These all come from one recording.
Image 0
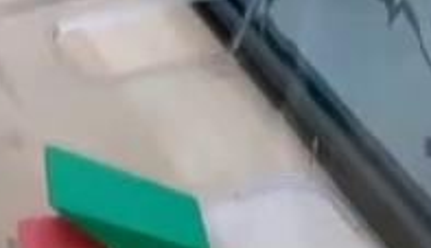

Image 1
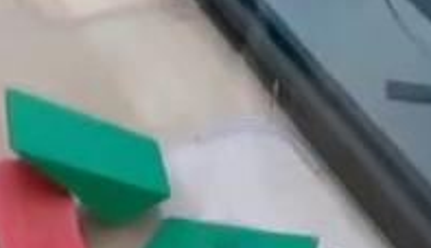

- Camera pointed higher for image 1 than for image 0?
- No
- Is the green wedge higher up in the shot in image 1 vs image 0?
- Yes
